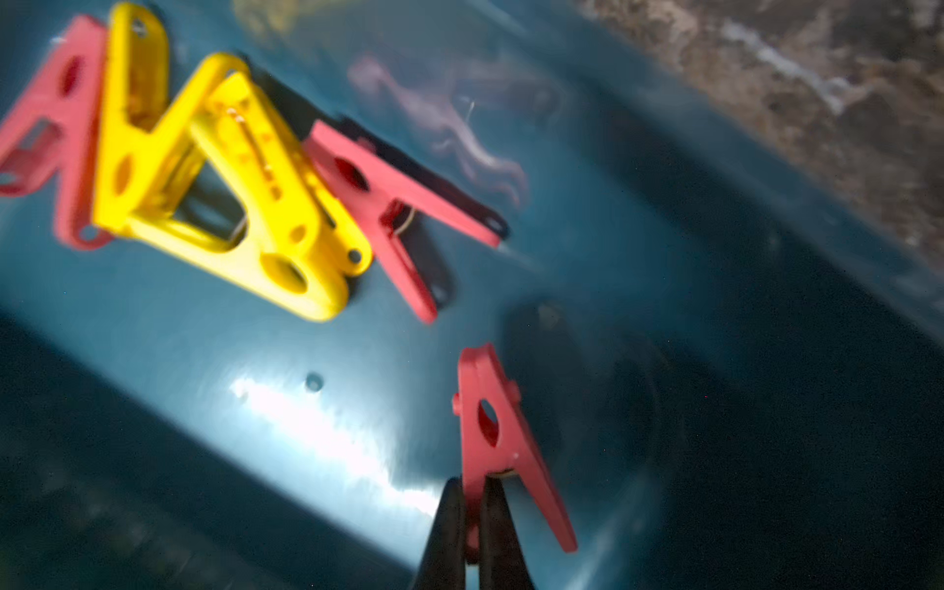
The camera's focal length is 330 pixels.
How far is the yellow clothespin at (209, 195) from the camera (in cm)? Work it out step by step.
True size ≈ 4.7 cm
Opposite edges: (177, 256), (263, 94)
Size in pixels = √((263 − 177)² + (256 − 94)²) = 183 px
Depth = focal length × true size ÷ size in pixels = 330 × 4.7 ÷ 183 = 8.5 cm
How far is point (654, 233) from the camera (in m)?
0.102
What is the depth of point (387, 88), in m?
0.099
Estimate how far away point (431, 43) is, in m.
0.098
